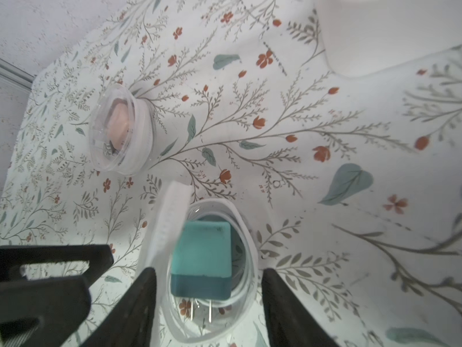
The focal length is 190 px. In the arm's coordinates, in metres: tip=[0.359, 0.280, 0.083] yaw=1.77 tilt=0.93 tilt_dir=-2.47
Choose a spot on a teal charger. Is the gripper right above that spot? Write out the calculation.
Teal charger: pixel (202, 262)
Spot straight below the gripper: (253, 267)
Gap right in the image ≈ -0.025 m
Gap up in the image ≈ 0.005 m
Image right, in the arm's axes = (cos(yaw), sin(yaw)) = (cos(1.77), sin(1.77)) = (-0.198, 0.980)
Image up, in the arm's axes = (-sin(yaw), cos(yaw)) = (-0.980, -0.198)
Move = gap right * image right + gap up * image up = -0.025 * (-0.198, 0.980) + 0.005 * (-0.980, -0.198) = (0.000, -0.025) m
Target = tip + move = (0.359, 0.280) + (0.000, -0.025) = (0.359, 0.255) m
Length of the move = sqrt(0.000^2 + (-0.025)^2) = 0.025 m
Lined up (within 0.02 m)? 0.025 >= 0.02, so no
